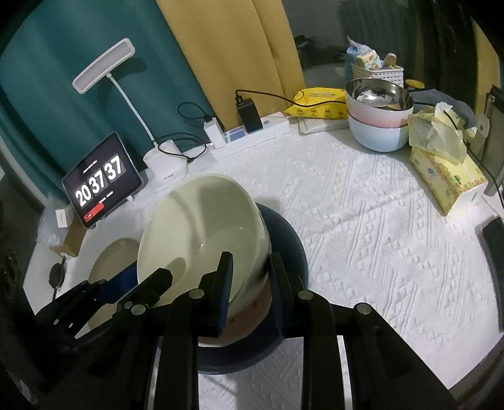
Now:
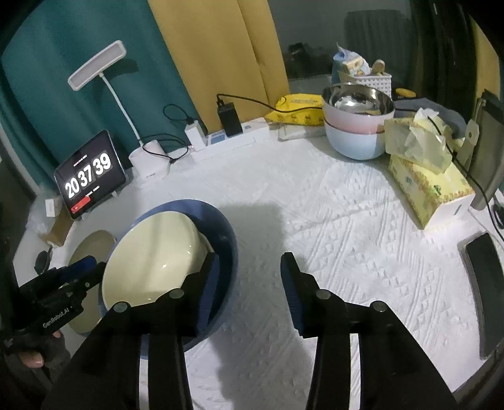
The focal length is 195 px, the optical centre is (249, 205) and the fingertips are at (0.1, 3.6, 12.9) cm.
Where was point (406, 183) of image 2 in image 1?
[428, 173]
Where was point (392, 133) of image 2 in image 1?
[416, 127]
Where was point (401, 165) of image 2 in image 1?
[424, 157]
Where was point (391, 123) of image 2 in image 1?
[414, 118]
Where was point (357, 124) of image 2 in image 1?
[381, 118]
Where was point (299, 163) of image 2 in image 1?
[325, 157]
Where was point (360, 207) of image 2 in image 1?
[390, 198]
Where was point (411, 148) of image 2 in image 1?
[433, 141]
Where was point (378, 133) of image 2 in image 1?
[401, 127]
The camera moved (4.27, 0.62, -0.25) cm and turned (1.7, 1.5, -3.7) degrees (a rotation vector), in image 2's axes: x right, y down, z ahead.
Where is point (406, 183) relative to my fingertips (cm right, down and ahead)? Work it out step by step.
Match in image 1: (428, 173)
Lens distortion: too large to triangulate
Depth ≈ 19.3 cm
Right of the camera ≈ 20.7 cm
Down from the camera ≈ -3.0 cm
Offset = (right, down, depth) - fingertips = (20.7, -3.0, 19.3) - (0.1, 3.6, 12.9) = (20.6, -6.6, 6.4) cm
Would the fingertips close on that exact spot? no
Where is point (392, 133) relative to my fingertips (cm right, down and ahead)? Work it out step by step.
Match in image 1: (416, 127)
Lens distortion: too large to triangulate
Depth ≈ 18.2 cm
Right of the camera ≈ 18.0 cm
Down from the camera ≈ -9.1 cm
Offset = (right, down, depth) - fingertips = (18.0, -9.1, 18.2) - (0.1, 3.6, 12.9) = (17.9, -12.7, 5.3) cm
Would the fingertips close on that exact spot? no
